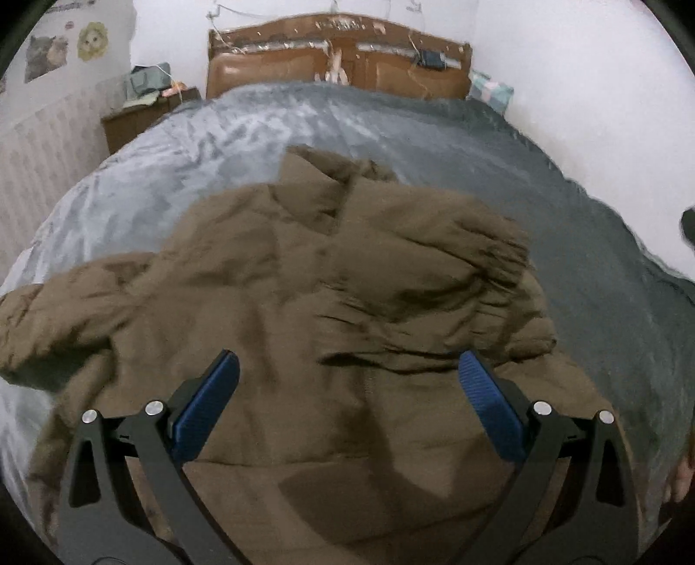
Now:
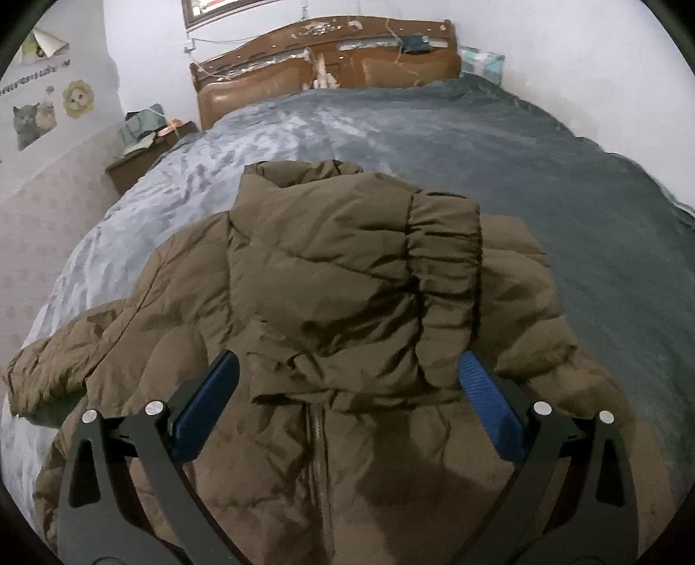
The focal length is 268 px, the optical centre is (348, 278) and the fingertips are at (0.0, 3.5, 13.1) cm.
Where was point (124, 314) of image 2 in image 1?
[158, 268]
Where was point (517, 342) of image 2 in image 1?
[522, 329]
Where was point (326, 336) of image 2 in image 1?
[407, 304]
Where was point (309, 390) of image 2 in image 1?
[376, 351]
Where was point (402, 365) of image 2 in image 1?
[461, 330]
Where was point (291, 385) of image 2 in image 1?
[364, 345]
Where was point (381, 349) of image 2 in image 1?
[452, 317]
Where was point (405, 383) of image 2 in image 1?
[461, 345]
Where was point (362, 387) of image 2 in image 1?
[429, 348]
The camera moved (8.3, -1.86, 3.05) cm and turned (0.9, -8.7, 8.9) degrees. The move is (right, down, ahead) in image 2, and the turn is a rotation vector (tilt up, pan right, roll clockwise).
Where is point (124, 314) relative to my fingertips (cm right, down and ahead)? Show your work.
Same point in image 1: (158, 268)
Lens distortion: too large to triangulate
Depth by eye ≈ 20.5 cm
Right of the camera ≈ -23.5 cm
Down from the camera ≈ 3.8 cm
From the fingertips = (right, down, depth) - fingertips = (-23.5, 3.8, 20.5) - (0.0, 3.5, 13.1) = (-23.5, 0.3, 7.4) cm
Between the fingers? no
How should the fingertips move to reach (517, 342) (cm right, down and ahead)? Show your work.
Same point in image 1: (522, 329)
Lens distortion: too large to triangulate
Depth by eye ≈ 15.9 cm
Right of the camera ≈ 12.0 cm
Down from the camera ≈ 4.6 cm
From the fingertips = (right, down, depth) - fingertips = (12.0, 4.6, 15.9) - (0.0, 3.5, 13.1) = (12.0, 1.1, 2.8) cm
Between the fingers? no
